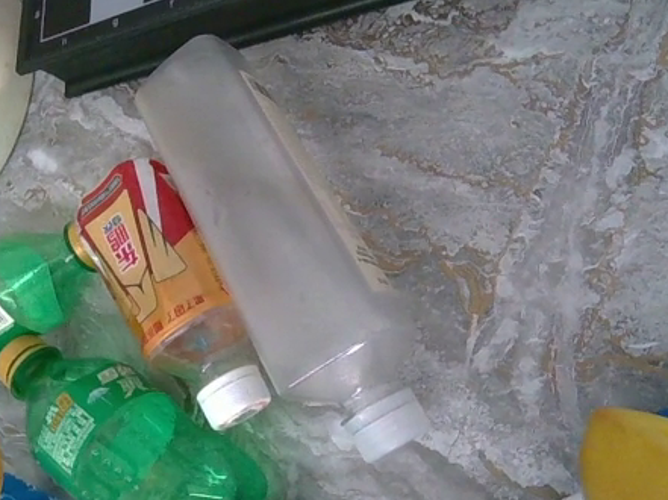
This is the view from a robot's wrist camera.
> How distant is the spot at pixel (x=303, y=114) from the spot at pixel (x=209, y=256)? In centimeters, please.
About 9.9 cm
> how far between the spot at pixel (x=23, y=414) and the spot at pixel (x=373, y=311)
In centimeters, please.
About 25.3 cm
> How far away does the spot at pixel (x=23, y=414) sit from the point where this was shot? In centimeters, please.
About 35.3 cm
